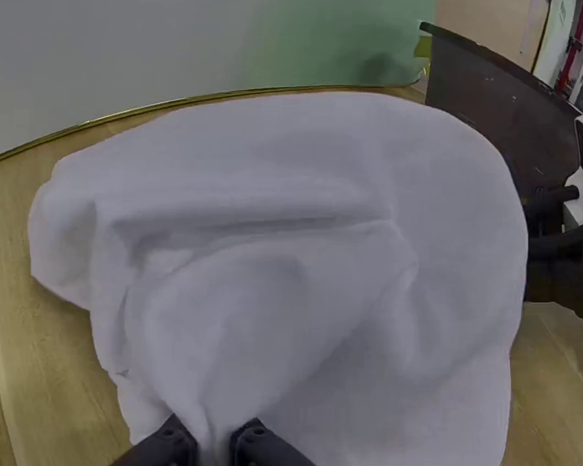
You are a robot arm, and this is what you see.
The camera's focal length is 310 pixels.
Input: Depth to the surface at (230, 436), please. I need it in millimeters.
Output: 84
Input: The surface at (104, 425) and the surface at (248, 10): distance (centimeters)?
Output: 43.0
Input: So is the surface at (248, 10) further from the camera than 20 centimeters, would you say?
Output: Yes
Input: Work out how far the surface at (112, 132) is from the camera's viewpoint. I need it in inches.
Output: 10.9
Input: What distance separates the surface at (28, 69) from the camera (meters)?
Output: 0.201
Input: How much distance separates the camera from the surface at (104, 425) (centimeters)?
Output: 9.8
